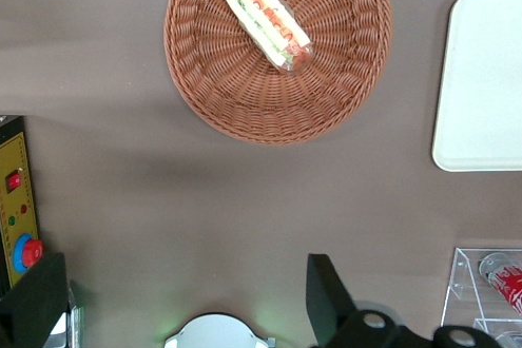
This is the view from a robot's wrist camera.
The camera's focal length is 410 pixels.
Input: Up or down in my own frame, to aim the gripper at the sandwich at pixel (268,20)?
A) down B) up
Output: B)
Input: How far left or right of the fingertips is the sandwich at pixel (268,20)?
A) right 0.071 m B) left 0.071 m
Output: A)
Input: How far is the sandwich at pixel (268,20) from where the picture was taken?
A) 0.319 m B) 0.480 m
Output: B)
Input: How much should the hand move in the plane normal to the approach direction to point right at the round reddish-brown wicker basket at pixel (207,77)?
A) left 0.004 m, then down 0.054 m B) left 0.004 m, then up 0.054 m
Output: B)
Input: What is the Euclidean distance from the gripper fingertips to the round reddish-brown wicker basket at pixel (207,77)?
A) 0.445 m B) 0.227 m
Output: A)
